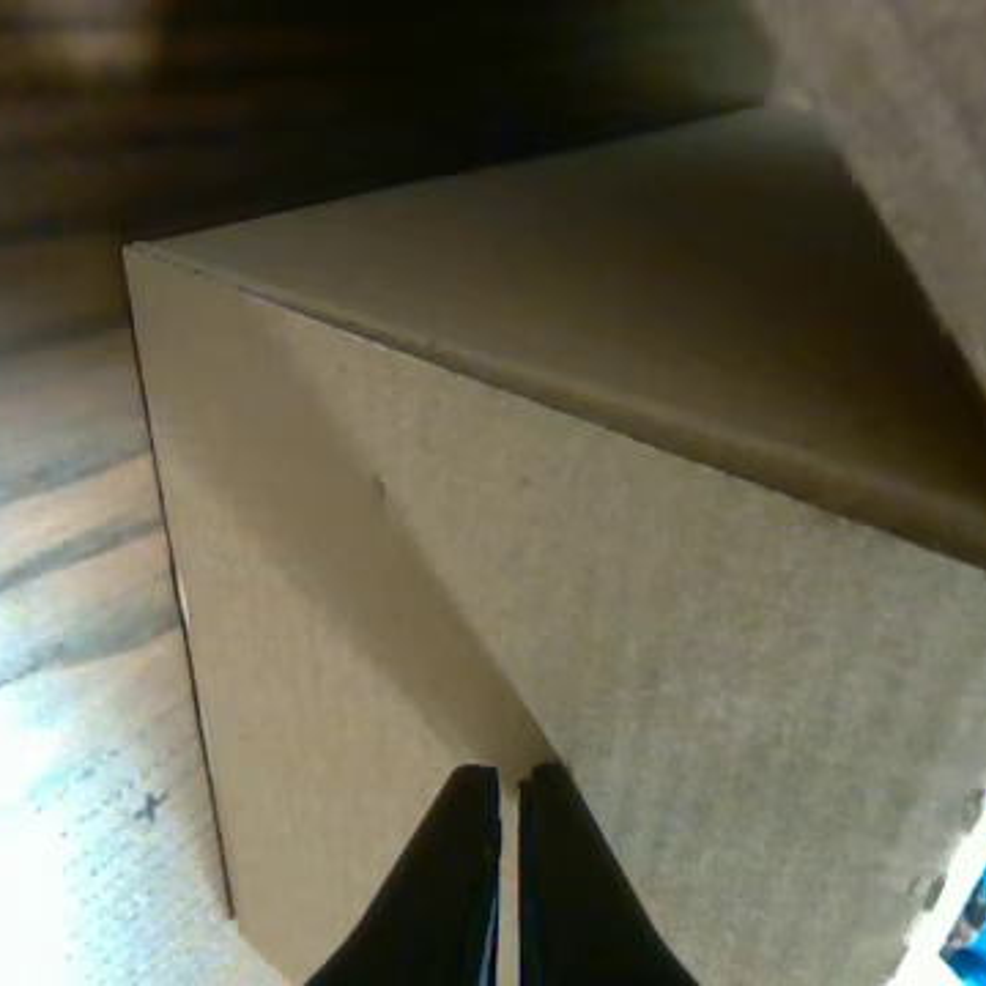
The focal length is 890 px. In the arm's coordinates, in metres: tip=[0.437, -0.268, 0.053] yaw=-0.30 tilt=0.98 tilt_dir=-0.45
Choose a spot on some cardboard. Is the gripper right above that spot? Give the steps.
Cardboard: at (571, 420)
Going straight down, the gripper lands at: (498, 808)
Error right in the picture ≈ 0.006 m
Error up in the picture ≈ 0.045 m
Picture right, in the arm's axes = (cos(yaw), sin(yaw)) = (cos(-0.30), sin(-0.30)) = (0.955, -0.296)
Picture up, in the arm's axes = (-sin(yaw), cos(yaw)) = (0.296, 0.955)
Move = error right × picture right + error up × picture up = 0.006 × (0.955, -0.296) + 0.045 × (0.296, 0.955) = (0.019, 0.041) m
Target = tip + move = (0.437, -0.268) + (0.019, 0.041) = (0.456, -0.227) m
Distance to move = √(0.019² + 0.041²) = 0.045 m
Lined up (within 0.02 m)? 0.045 ≥ 0.02, so no
